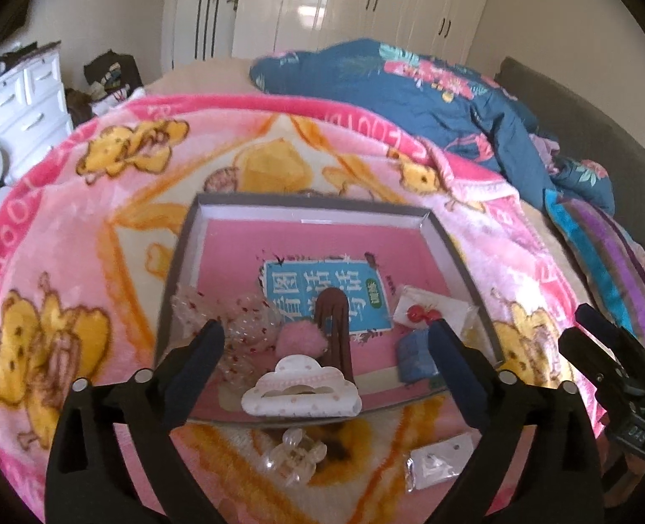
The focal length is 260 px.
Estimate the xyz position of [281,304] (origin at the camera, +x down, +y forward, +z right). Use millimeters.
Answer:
(39, 235, -38)

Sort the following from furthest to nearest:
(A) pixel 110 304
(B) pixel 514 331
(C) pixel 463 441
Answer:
(B) pixel 514 331, (A) pixel 110 304, (C) pixel 463 441

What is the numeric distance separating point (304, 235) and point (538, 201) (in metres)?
0.672

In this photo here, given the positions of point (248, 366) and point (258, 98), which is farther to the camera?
point (258, 98)

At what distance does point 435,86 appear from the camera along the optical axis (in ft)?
1.427

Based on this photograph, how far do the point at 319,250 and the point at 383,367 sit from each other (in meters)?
0.143

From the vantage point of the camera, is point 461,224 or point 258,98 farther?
point 258,98

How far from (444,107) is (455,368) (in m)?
0.578

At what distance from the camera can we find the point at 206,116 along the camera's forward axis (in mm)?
416

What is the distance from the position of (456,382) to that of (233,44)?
2.731 meters

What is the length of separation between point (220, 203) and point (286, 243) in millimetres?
91

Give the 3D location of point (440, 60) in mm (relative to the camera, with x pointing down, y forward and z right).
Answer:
(-892, 800, 524)

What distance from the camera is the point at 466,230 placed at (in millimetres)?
367

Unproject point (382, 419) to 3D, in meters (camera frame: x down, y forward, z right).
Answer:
(0.133, 0.185, 0.050)

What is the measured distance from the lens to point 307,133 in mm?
441

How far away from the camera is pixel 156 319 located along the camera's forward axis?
0.199 meters

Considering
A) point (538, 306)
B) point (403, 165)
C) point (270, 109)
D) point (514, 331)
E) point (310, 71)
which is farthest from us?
point (310, 71)

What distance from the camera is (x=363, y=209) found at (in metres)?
0.318

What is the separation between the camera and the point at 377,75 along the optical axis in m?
0.452

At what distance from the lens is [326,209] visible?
308mm

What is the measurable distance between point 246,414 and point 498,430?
0.497 feet

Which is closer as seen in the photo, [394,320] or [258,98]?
[394,320]

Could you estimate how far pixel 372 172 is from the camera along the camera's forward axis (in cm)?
41.1
